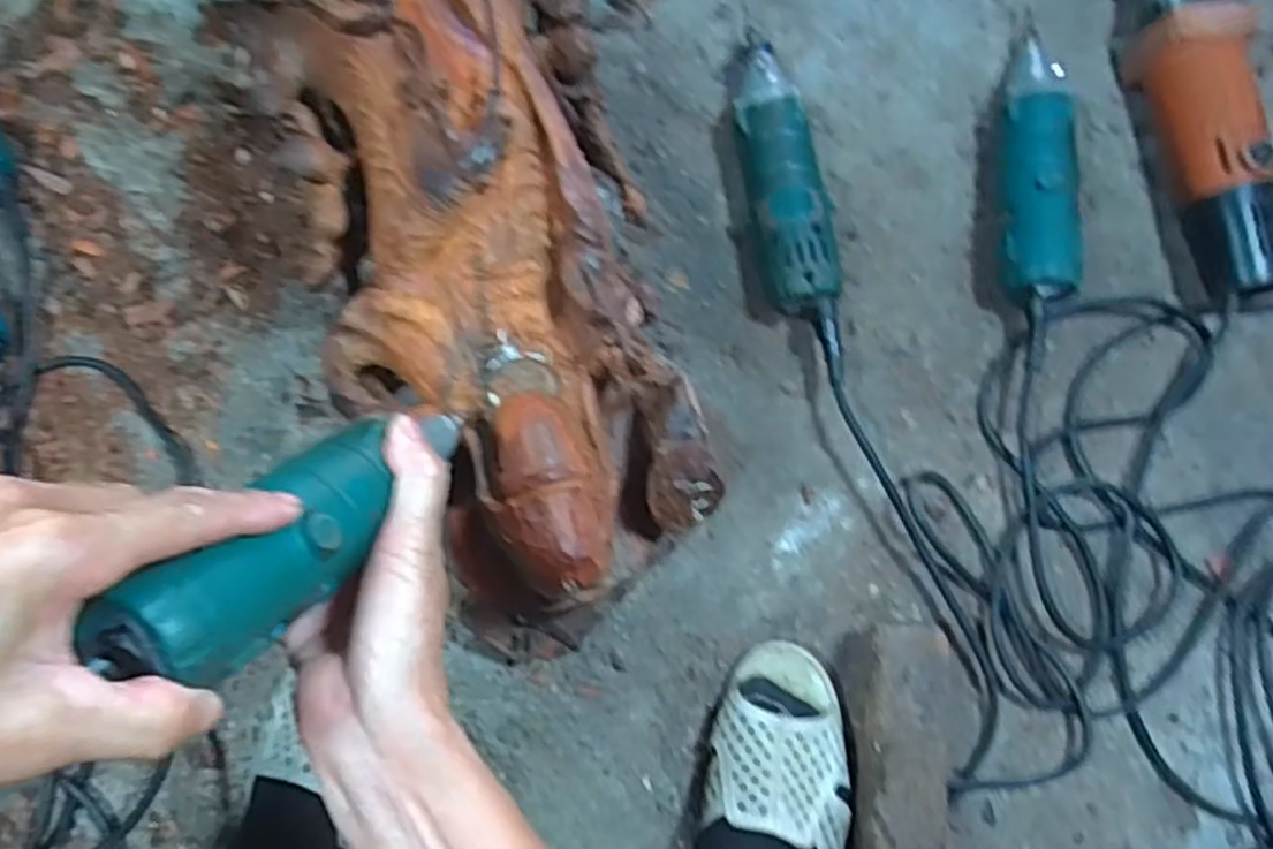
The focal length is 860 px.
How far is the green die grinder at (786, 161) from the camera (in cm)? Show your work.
Edge pixels: (757, 37), (809, 316)
Actual span ≈ 19.8 cm
Span in pixels = √((809 − 757)² + (316 − 37)²) = 284 px
Depth = focal length × actual span ÷ span in pixels = 860 × 19.8 ÷ 284 = 60.0 cm
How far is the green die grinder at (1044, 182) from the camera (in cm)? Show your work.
Edge pixels: (1032, 30), (1040, 299)
Actual span ≈ 18.7 cm
Span in pixels = √((1040 − 1032)² + (299 − 30)²) = 269 px
Depth = focal length × actual span ÷ span in pixels = 860 × 18.7 ÷ 269 = 59.8 cm
